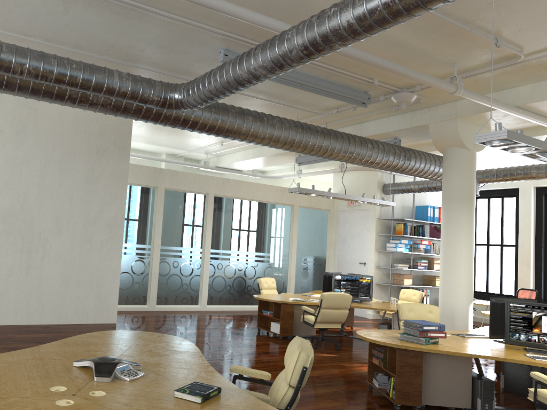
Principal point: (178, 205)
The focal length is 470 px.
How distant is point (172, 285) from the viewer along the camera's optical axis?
11.9 metres

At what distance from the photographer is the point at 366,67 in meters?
6.94

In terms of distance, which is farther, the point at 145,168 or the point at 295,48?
the point at 145,168

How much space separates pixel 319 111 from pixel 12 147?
5872mm

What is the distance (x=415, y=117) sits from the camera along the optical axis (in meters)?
8.75

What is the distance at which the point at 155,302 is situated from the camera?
11.6m

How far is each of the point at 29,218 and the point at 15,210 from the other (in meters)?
0.30

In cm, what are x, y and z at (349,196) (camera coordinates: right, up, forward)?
(366, 18, 1016)

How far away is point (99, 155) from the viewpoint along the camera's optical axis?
30.8ft

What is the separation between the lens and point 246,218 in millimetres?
13035

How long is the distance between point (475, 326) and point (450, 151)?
6975mm

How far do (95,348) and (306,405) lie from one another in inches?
103

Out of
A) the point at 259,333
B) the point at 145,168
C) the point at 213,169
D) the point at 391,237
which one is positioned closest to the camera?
the point at 259,333

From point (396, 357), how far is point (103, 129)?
21.4 feet

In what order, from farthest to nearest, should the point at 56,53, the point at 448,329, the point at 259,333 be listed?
1. the point at 259,333
2. the point at 448,329
3. the point at 56,53

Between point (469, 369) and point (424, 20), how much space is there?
4.01m

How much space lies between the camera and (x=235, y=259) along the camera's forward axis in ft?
42.0

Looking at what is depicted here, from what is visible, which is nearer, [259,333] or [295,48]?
[295,48]

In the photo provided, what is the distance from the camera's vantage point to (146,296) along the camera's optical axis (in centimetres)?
1153

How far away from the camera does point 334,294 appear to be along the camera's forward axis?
826cm

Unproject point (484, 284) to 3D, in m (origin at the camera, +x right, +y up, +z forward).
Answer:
(12.14, -3.17, 18.81)

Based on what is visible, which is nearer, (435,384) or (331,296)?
(435,384)

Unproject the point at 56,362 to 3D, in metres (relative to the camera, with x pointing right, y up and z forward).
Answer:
(-0.90, -1.16, 3.49)
